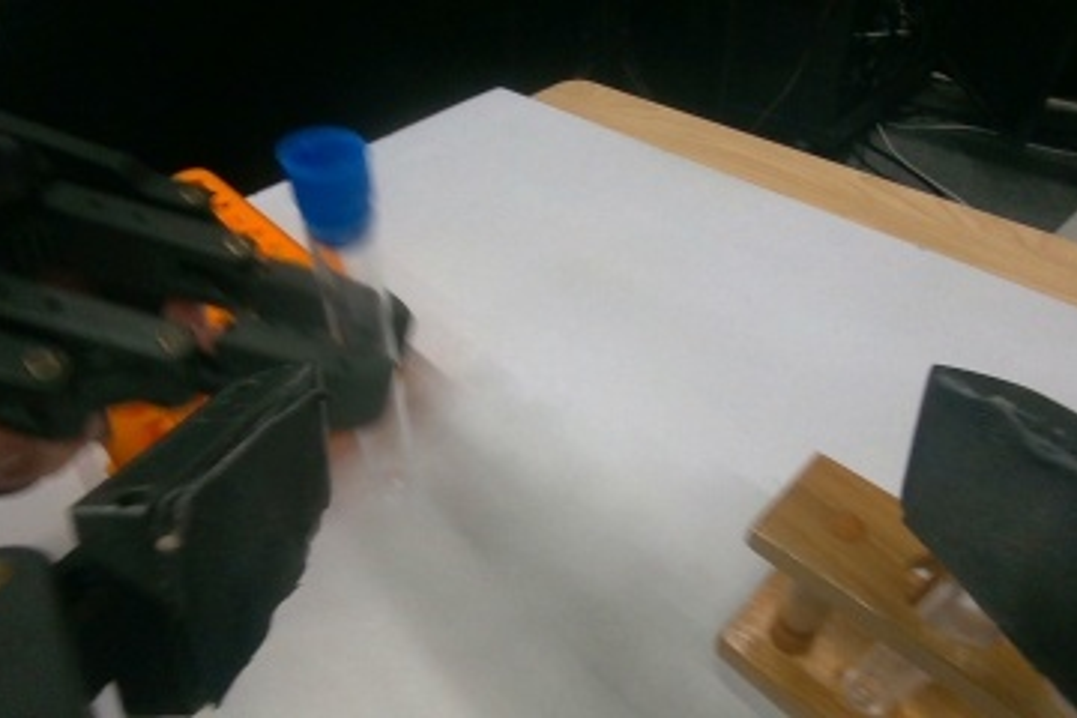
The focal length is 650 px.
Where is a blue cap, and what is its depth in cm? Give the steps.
Pixel: (324, 160)
Edge pixels: (312, 130), (358, 237)
Size in pixels = √((358 − 312)² + (237 − 130)²) = 116 px
Physical size ≈ 2.2 cm
Distance from the camera = focal length × physical size ÷ size in pixels = 650 × 2.2 ÷ 116 = 12.3 cm
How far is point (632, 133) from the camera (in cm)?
56.5
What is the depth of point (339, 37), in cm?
106.8
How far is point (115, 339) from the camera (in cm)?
13.0
